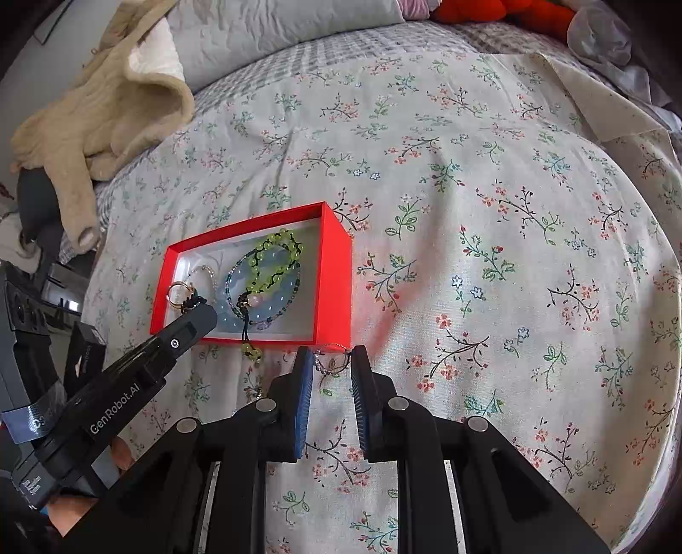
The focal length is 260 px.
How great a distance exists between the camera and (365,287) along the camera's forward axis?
0.204m

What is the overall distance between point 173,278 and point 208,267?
0.050m

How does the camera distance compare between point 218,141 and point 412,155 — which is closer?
point 412,155

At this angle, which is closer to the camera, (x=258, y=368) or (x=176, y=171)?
(x=258, y=368)

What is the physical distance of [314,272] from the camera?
0.170 metres

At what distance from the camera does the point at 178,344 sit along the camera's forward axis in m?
0.129

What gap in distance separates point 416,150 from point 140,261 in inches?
16.33

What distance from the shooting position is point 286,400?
0.082 metres

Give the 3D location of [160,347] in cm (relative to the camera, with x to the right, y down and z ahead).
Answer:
(-9.3, 3.1, 11.6)

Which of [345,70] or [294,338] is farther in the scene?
[345,70]

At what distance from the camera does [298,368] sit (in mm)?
102

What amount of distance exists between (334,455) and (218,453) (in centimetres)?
12.6

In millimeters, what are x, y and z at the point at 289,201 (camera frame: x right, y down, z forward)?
(-46, -90, 258)

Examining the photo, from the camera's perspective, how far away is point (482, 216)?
18.7 centimetres

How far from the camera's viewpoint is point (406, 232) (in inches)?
8.17

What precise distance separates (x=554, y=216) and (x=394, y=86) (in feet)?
0.890

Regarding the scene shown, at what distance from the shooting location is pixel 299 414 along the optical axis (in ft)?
0.253
